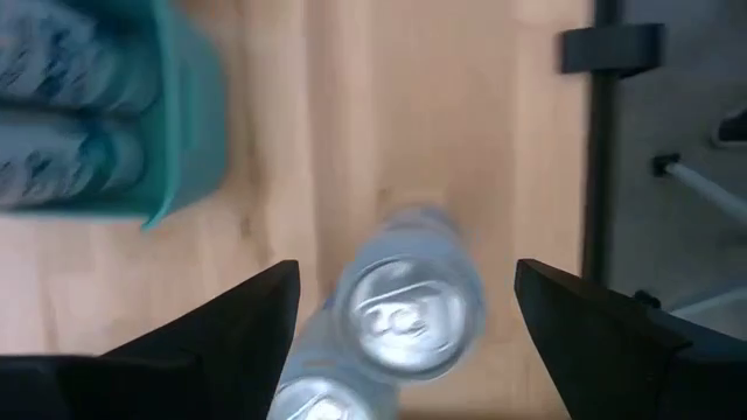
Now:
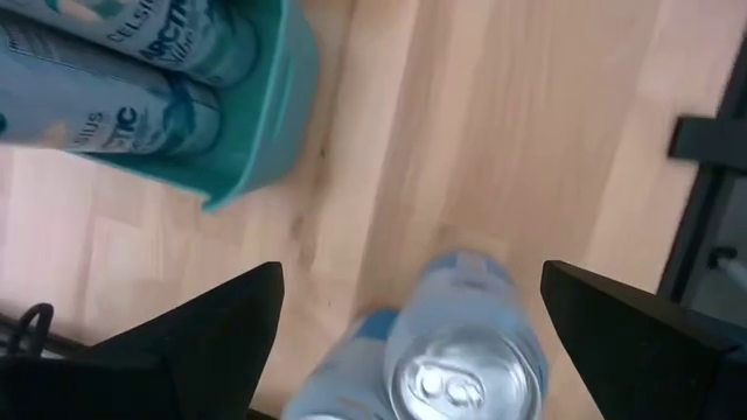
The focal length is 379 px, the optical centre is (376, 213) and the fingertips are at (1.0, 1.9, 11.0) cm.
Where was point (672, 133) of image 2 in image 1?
[560, 51]
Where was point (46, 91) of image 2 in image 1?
out of view
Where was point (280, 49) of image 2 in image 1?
[172, 60]
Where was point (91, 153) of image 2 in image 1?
[15, 206]
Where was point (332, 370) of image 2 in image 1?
[300, 340]
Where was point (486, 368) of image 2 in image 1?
[421, 293]
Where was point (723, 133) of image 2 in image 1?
[603, 40]
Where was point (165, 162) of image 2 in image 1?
[95, 199]
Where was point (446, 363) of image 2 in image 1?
[386, 298]
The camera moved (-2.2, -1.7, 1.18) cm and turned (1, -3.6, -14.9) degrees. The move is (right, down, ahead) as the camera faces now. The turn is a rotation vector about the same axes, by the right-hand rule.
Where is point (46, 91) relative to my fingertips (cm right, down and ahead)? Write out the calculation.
In image 1: out of view, so can't triangulate
Depth by eye ≈ 15.6 cm
Right of the camera ≈ -13.8 cm
Down from the camera ≈ -5.1 cm
From the fingertips = (right, down, depth) − fingertips = (-13.8, -5.1, 15.6) − (1.0, 1.9, 11.0) = (-14.8, -7.0, 4.6) cm
Between the fingers? no
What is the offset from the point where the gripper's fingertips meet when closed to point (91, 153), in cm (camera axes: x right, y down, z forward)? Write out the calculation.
In image 1: (15, 206)
Lens distortion: small
With the camera's turn undone = (15, 206) rotated by (-1, 3.6, 14.9) degrees = (70, 128)
Parallax in y = 128 − 153 = -25 px
Pixels from centre = 128 − 213 = -85 px
Depth = (focal length × move down − pixels from centre × move ahead) ÷ parallax = (379 × (-1.7) − (-85) × 1.18) ÷ (-25) = (-644.3 − (-100.3)) ÷ (-25) = -544 ÷ (-25) = 21.8 cm
Right of the camera ≈ -16.6 cm
Down from the camera ≈ -3.5 cm
From the fingertips = (right, down, depth) − fingertips = (-16.6, -3.5, 21.8) − (1.0, 1.9, 11.0) = (-17.6, -5.4, 10.8) cm
Between the fingers? no
